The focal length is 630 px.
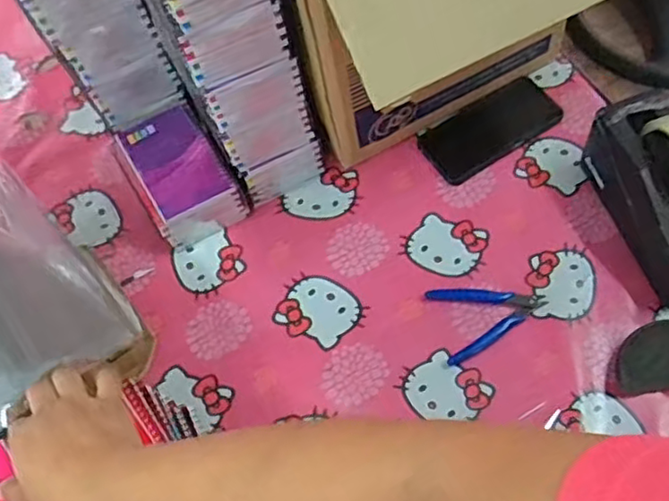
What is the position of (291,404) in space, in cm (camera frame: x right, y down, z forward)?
(-4.2, 15.5, 62.3)

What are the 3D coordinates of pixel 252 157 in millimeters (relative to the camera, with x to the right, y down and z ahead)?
(-82, -93, 692)

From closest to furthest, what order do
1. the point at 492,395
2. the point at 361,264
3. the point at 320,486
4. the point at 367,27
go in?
the point at 320,486 < the point at 367,27 < the point at 492,395 < the point at 361,264

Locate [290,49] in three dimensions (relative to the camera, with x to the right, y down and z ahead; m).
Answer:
(-0.035, -0.177, 0.606)

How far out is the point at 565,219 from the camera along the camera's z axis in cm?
68.4

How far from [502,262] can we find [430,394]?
6.61 inches

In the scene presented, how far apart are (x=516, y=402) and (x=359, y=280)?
0.210 metres

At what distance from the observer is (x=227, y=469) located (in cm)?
36.7

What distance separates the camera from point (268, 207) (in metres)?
0.740

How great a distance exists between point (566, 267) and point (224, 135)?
37.4 centimetres

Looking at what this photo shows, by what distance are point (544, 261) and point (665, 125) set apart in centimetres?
17.4

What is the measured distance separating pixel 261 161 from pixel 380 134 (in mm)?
132

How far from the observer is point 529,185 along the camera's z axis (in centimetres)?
71.1

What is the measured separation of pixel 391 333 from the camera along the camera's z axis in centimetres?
64.7

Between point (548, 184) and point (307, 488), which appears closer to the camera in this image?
point (307, 488)

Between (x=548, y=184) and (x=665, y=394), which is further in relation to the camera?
(x=548, y=184)

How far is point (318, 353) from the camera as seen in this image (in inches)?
25.40

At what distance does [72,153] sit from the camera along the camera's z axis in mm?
807

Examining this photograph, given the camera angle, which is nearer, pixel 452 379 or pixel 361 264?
pixel 452 379

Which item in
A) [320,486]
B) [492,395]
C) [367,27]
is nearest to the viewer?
[320,486]

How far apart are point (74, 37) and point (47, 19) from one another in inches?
1.11

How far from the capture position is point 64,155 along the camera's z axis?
806 mm

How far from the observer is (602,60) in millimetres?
1183
